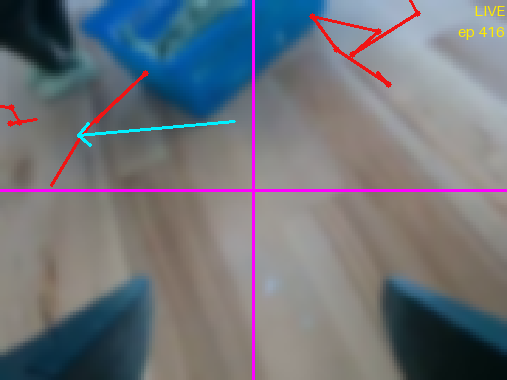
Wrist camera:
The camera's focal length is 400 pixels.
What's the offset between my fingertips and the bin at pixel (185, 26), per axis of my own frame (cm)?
Move 4.7 centimetres to the left, 8.7 centimetres up and 21.8 centimetres forward.
